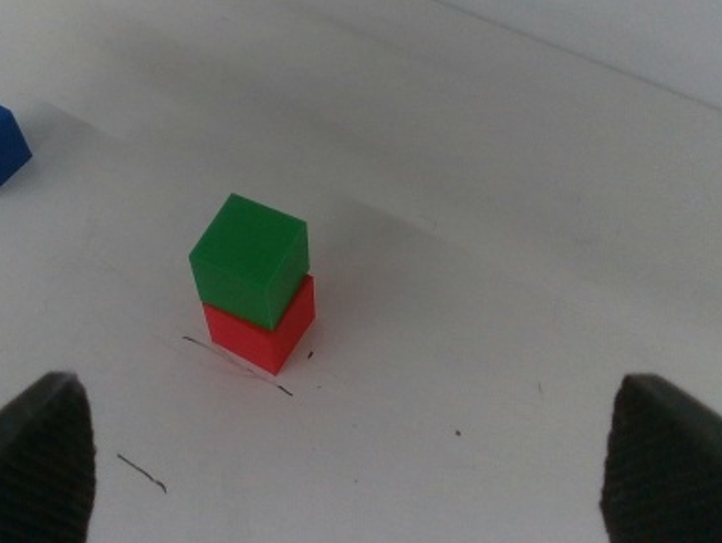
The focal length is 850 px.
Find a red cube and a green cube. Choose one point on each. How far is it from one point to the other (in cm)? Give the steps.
Red cube: at (261, 345), depth ≈ 51.7 cm
Green cube: at (250, 258), depth ≈ 47.0 cm
Gap in the image plane ≈ 5.6 cm
Depth gap = 51.7 − 47.0 = 4.7 cm
Straight-line distance = √(gap in the image plane² + depth gap²) = √(5.6² + 4.7²) = 7.3 cm
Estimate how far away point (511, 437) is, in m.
0.509
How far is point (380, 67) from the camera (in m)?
0.701
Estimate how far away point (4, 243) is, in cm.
61.0
